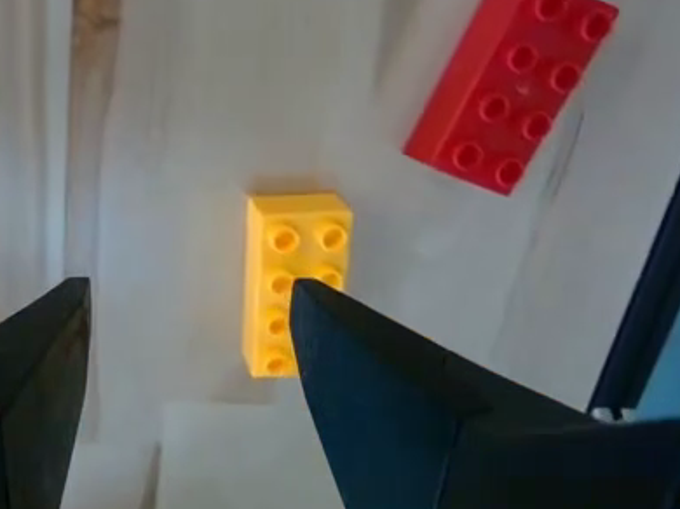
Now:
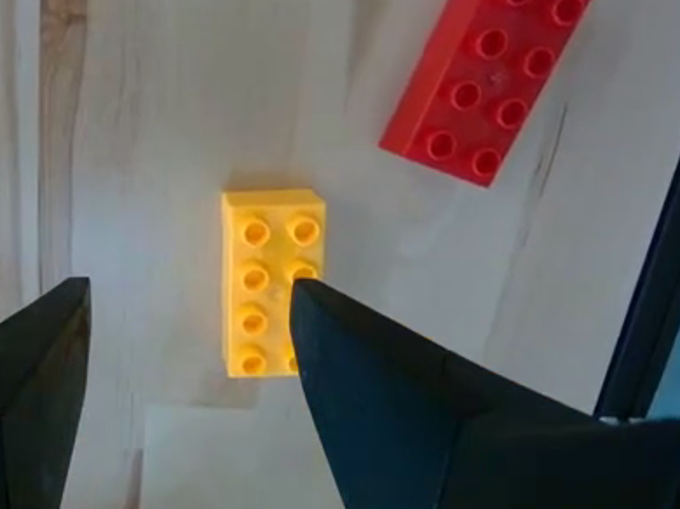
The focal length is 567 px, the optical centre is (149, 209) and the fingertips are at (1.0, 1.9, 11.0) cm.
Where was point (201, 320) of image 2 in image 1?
[223, 322]
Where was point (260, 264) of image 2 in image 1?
[288, 269]
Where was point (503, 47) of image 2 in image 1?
[532, 62]
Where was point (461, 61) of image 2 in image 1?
[491, 74]
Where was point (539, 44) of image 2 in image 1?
[566, 59]
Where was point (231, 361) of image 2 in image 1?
[255, 361]
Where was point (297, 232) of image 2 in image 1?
[325, 239]
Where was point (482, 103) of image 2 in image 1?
[508, 115]
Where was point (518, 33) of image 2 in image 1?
[547, 48]
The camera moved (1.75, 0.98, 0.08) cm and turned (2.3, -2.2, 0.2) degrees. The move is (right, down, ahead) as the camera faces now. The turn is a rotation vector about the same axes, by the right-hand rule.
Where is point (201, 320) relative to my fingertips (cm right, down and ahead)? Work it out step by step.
Same point in image 1: (223, 322)
Lens distortion: small
With the camera's turn undone = (223, 322) rotated by (-2.3, 2.2, -0.2) degrees = (246, 346)
Shift in x = 246 − 201 = 45 px
Pixels from centre = 246 − 149 = 97 px
Depth = (focal length × move right − pixels from centre × move ahead) / shift = (567 × 1.75 − 97 × 0.08) / 45 = (992.25 − 7.76) / 45 = 984.49 / 45 = 21.9 cm
Right of the camera = (x − centre x) × depth / focal length = (201 − 149) × 21.9 / 567 = 2.0 cm
Down from the camera = (y − centre y) × depth / focal length = (320 − 209) × 21.9 / 567 = 4.3 cm
Offset = (right, down, depth) − fingertips = (2.0, 4.3, 21.9) − (1.0, 1.9, 11.0) = (1.0, 2.4, 10.9) cm
Between the fingers? no
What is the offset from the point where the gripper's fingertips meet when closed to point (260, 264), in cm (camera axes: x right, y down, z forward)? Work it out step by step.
Same point in image 1: (288, 269)
Lens distortion: small
With the camera's turn undone = (288, 269) rotated by (-2.3, 2.2, -0.2) degrees = (312, 292)
Shift in x = 312 − 260 = 52 px
Pixels from centre = 312 − 149 = 163 px
Depth = (focal length × move right − pixels from centre × move ahead) / shift = (567 × 1.75 − 163 × 0.08) / 52 = (992.25 − 13.04) / 52 = 979.21 / 52 = 18.8 cm
Right of the camera = (x − centre x) × depth / focal length = (260 − 149) × 18.8 / 567 = 3.7 cm
Down from the camera = (y − centre y) × depth / focal length = (264 − 209) × 18.8 / 567 = 1.8 cm
Offset = (right, down, depth) − fingertips = (3.7, 1.8, 18.8) − (1.0, 1.9, 11.0) = (2.7, -0.1, 7.8) cm
Between the fingers? no
